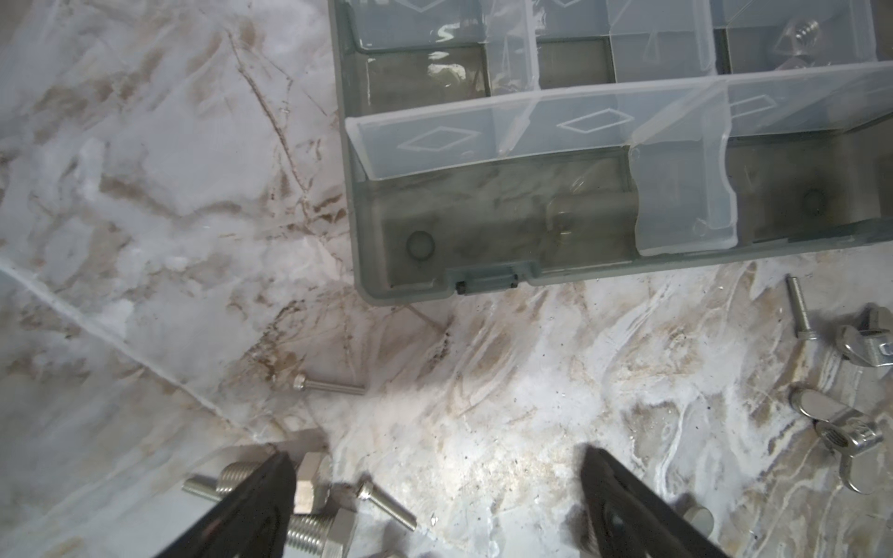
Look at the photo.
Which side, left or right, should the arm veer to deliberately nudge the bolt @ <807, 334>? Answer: right
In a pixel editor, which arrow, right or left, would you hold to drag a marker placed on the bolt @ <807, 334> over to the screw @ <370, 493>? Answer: left
